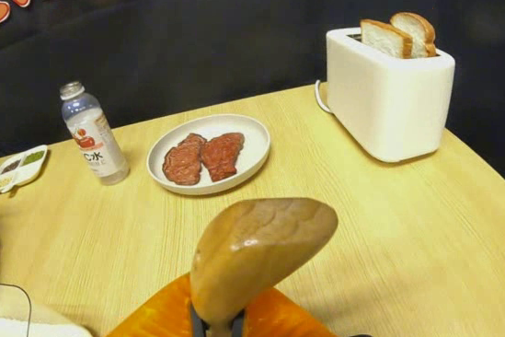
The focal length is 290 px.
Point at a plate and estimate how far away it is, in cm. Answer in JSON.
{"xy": [209, 126], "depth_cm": 50.4}
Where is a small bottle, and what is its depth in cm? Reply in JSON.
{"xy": [86, 122], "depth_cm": 39.3}
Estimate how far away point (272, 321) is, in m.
0.09
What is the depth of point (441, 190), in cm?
26.8
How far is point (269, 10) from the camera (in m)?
0.52
